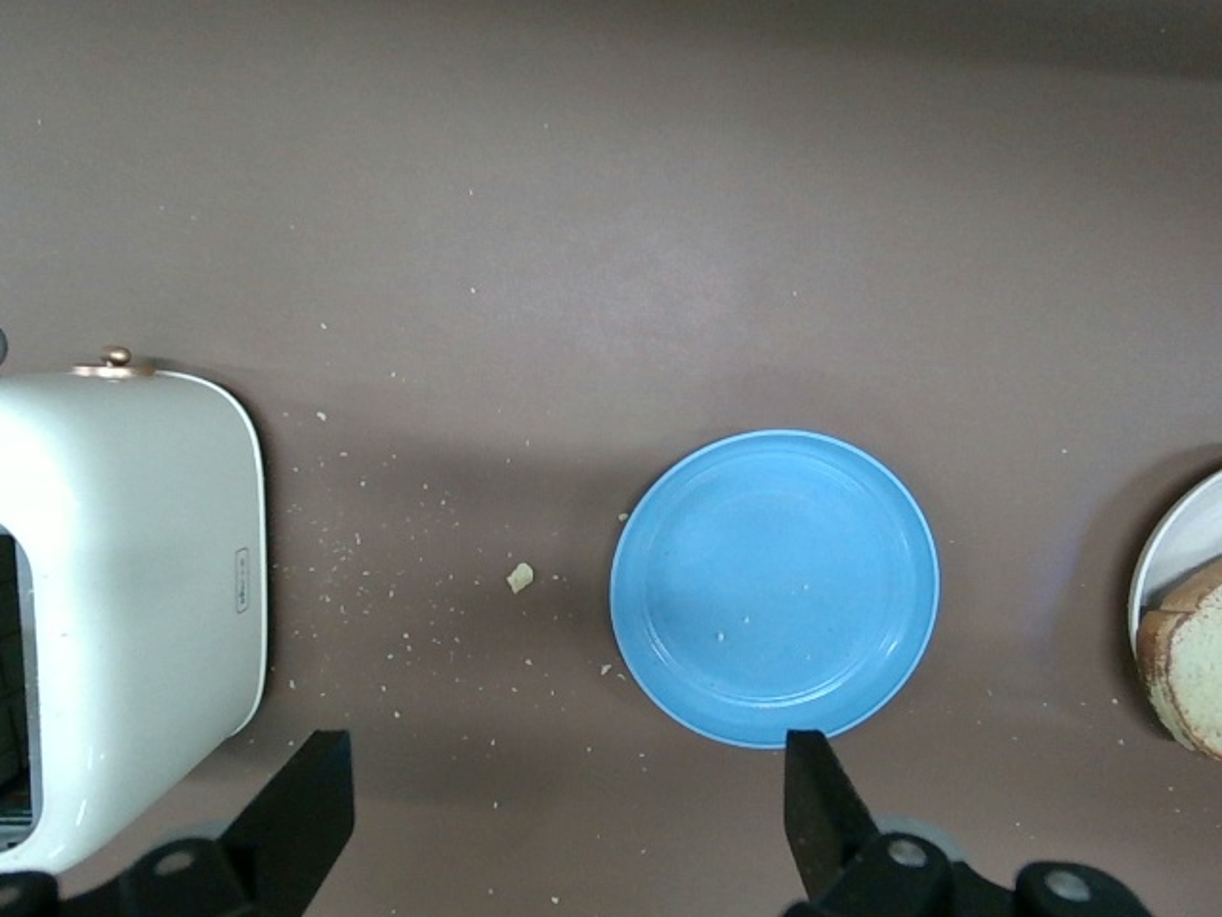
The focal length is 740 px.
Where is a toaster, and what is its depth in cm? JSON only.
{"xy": [134, 524], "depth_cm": 32.8}
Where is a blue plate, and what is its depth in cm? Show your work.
Pixel: (774, 572)
Edge pixels: (613, 625), (935, 550)
Size in pixels = √((935 − 613)² + (625 − 550)²) = 331 px
True size ≈ 20.0 cm
Depth = focal length × true size / size in pixels = 740 × 20.0 / 331 = 44.7 cm
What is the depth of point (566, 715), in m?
0.48
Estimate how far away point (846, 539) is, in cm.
45.5
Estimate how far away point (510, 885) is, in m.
0.50
